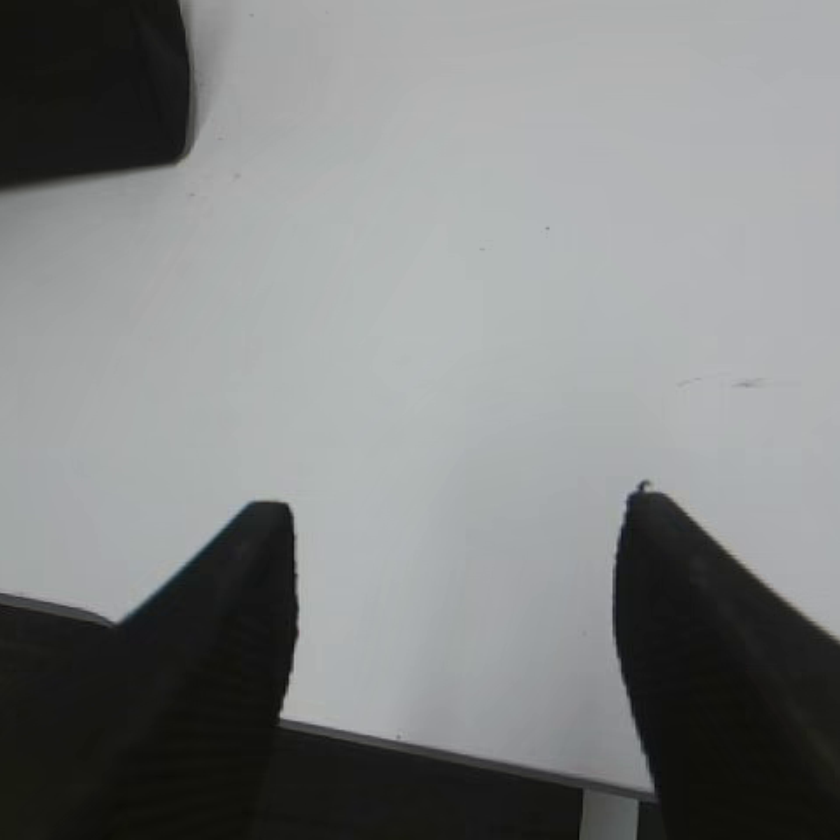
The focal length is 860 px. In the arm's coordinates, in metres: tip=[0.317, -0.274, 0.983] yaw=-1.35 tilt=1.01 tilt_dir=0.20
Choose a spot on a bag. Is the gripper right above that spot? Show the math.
Bag: pixel (63, 86)
Going straight down, the gripper lands at: (433, 805)
Offset right in the image ≈ -0.177 m
Offset up in the image ≈ 0.305 m
Image right, in the arm's axes = (cos(yaw), sin(yaw)) = (cos(-1.35), sin(-1.35)) = (0.219, -0.976)
Image up, in the arm's axes = (-sin(yaw), cos(yaw)) = (0.976, 0.219)
Move = offset right × image right + offset up × image up = -0.177 × (0.219, -0.976) + 0.305 × (0.976, 0.219) = (0.259, 0.240) m
New position = tip + move = (0.317, -0.274) + (0.259, 0.240) = (0.576, -0.034) m
Distance to move = √(0.259² + 0.240²) = 0.353 m
Lined up (within 0.02 m)? 0.353 ≥ 0.02, so no
